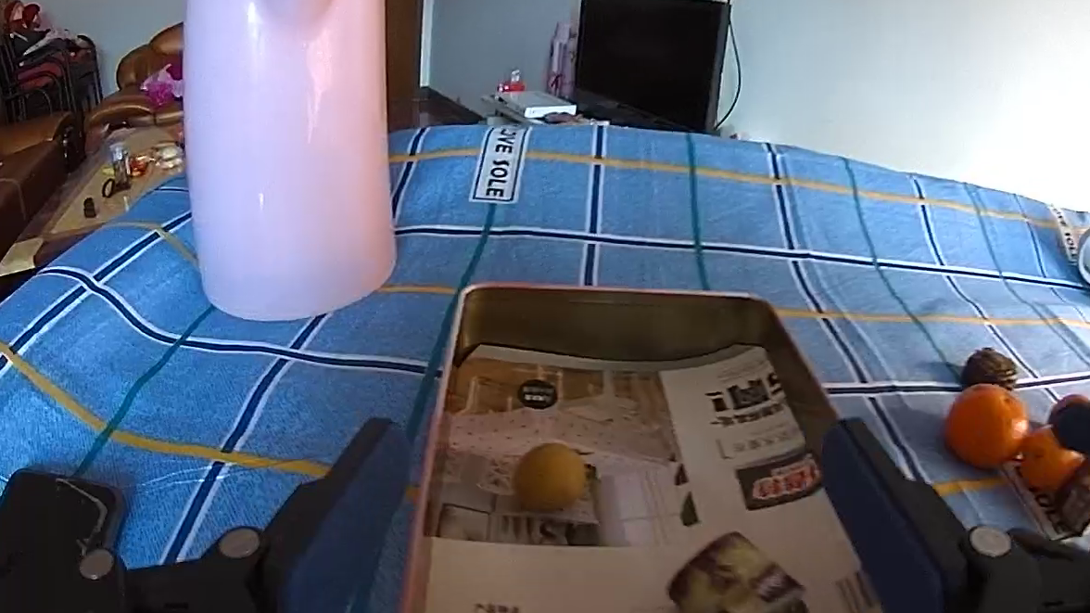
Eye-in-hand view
the small yellow fruit located at (548,475) grip opening (cm) = 2.7
